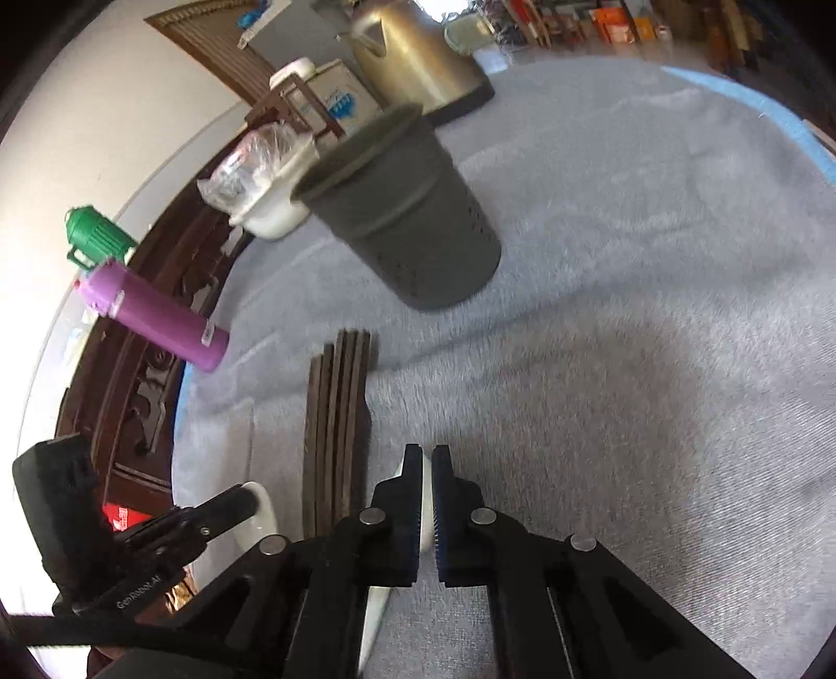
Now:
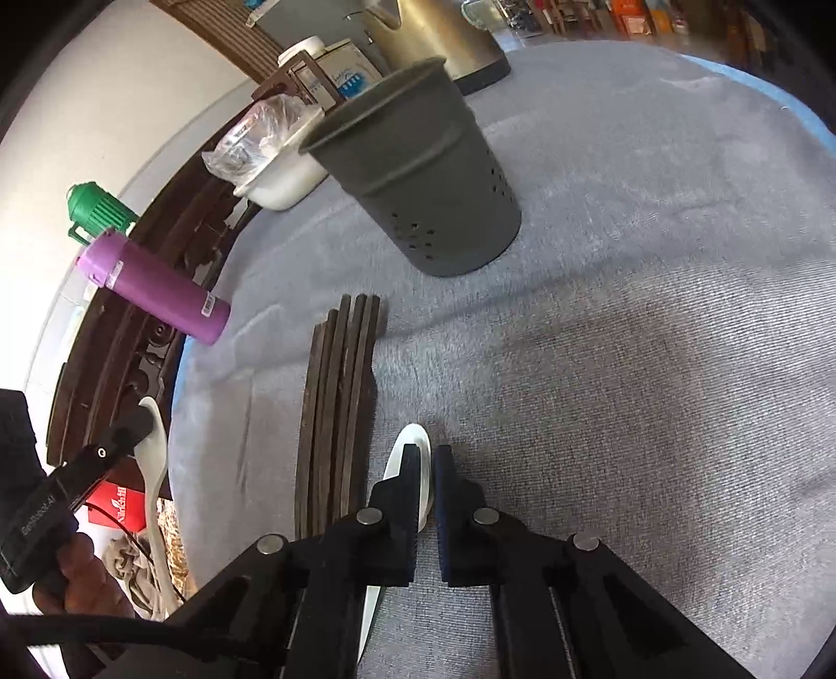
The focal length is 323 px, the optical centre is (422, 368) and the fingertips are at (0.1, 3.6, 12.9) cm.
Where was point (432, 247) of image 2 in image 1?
[416, 285]
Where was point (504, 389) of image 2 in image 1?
[485, 418]
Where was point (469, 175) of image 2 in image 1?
[447, 218]
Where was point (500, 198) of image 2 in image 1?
[478, 235]
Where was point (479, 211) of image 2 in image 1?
[458, 250]
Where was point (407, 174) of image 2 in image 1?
[391, 221]
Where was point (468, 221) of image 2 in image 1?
[449, 261]
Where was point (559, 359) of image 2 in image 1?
[534, 388]
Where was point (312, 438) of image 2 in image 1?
[313, 463]
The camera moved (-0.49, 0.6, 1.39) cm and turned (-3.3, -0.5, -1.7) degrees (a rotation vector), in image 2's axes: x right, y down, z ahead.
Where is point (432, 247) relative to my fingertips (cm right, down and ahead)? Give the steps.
In image 1: (416, 285)
Lens distortion: too large to triangulate
Depth by eye ~ 15.0 cm
Right of the camera ~ 0.5 cm
Down from the camera ~ -5.9 cm
From the fingertips = (right, down, depth) - fingertips = (0.5, -5.9, 15.0) - (0.1, 3.6, 12.9) = (0.4, -9.5, 2.1) cm
Between the fingers? no
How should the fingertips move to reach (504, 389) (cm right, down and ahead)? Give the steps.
In image 1: (485, 418)
Lens distortion: small
Corrected for the turn = (485, 418) rotated by (3.3, 0.5, 1.7) degrees = (486, 401)
Disparity in x = 486 - 504 = -18 px
Pixels from centre = 486 - 422 = 64 px
Depth = (focal length * move right - pixels from centre * move ahead) / disparity = (323 * (-0.49) - 64 * 1.39) / (-18) = (-158.27 - 88.96) / (-18) = -247.23 / (-18) = 13.7 cm
Right of the camera = (x - centre x) * depth / focal length = (504 - 422) * 13.7 / 323 = 3.5 cm
Down from the camera = (y - centre y) * depth / focal length = (389 - 368) * 13.7 / 323 = 0.9 cm
From the fingertips = (right, down, depth) - fingertips = (3.5, 0.9, 13.7) - (0.1, 3.6, 12.9) = (3.4, -2.7, 0.8) cm
Between the fingers? no
